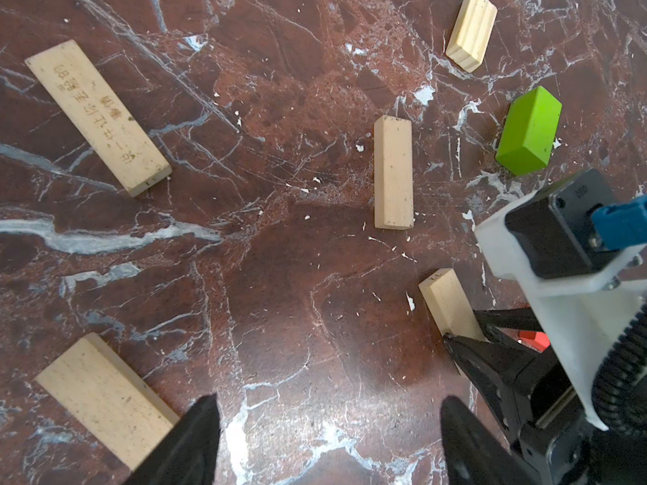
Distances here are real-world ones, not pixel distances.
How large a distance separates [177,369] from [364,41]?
0.249m

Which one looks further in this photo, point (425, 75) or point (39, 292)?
point (425, 75)

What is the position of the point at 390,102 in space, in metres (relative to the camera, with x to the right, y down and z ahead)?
(0.053, -0.103, 0.244)

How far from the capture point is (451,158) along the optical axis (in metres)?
0.259

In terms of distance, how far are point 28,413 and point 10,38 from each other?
0.594 ft

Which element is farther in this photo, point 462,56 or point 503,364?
point 462,56

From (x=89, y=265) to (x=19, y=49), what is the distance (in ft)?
0.375

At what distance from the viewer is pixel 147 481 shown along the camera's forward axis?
0.066m

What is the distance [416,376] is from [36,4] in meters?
0.315

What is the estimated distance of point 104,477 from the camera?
0.549 feet

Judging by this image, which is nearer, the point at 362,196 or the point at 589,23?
the point at 362,196

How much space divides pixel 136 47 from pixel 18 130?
0.247ft

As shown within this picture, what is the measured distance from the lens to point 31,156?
0.553 feet

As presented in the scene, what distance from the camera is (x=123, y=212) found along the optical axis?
18.0 centimetres

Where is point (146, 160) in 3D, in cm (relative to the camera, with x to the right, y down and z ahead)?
(-9.6, -4.2, 17.3)

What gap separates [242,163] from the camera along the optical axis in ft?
0.665

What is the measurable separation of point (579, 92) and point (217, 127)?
1.223 feet

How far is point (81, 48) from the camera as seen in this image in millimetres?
180

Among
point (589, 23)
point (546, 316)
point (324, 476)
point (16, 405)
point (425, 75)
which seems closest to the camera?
point (546, 316)

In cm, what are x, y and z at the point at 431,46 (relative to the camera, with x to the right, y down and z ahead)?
(9.2, -15.6, 26.3)

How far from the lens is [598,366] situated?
0.409 ft

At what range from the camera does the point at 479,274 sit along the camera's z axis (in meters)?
0.258

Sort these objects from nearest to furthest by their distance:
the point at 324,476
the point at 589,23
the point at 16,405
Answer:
the point at 16,405 < the point at 324,476 < the point at 589,23
